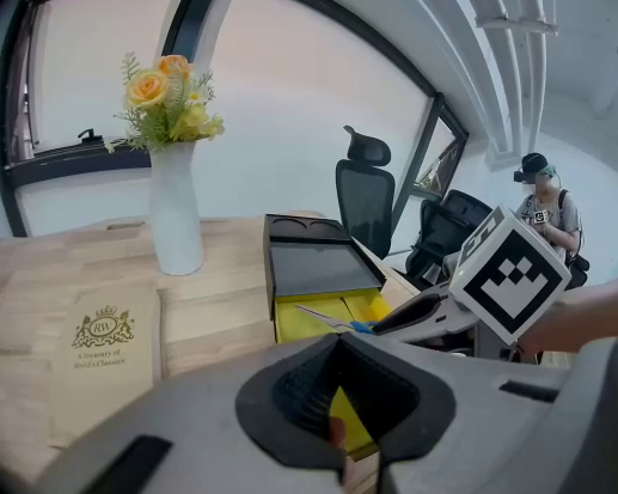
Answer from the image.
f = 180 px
If I'm looking through this camera, how far away is the surface at (287,113)? Give it in millimetres.
806 millimetres

Depth estimate for the surface at (459,306), please. Give it in millimetres.
113 millimetres

Roughly how far is the surface at (393,160) from the surface at (287,113) in the actual scene? Give it in millimetres.
965 millimetres

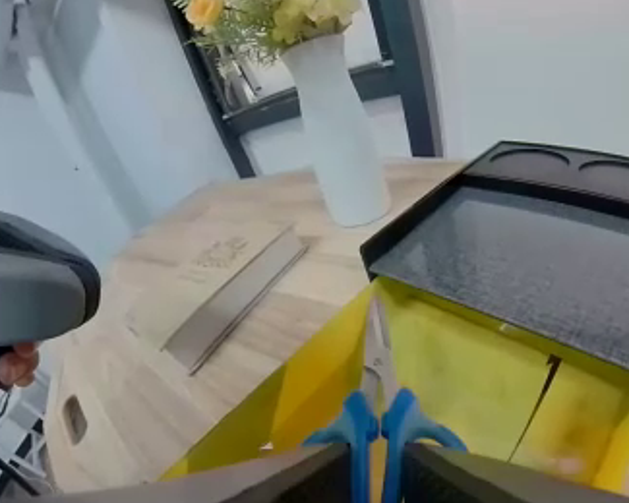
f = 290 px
If I'm looking through this camera, how far away is the yellow box at (500,370)? Give it in millimetres.
159 millimetres

Depth estimate for the sleeve at (548,271), please. Give it in millimetres.
145 millimetres

Roughly how far is the yellow box at (500,370) from the sleeve at (548,271) in the actual scene? Give it in millimetres.
75 millimetres

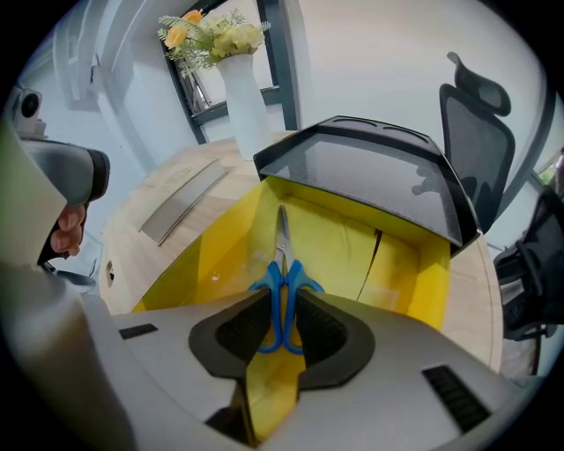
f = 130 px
If I'm looking through this camera, how far away is the open yellow box at (212,256)? Give it in millimetres.
132 millimetres

Depth estimate for the surface at (215,149), please. Give it in millimetres.
479 millimetres

Roughly how far is the surface at (297,195) from the open yellow box at (212,256) in the actual scene? Give it in millimetres.
130 millimetres

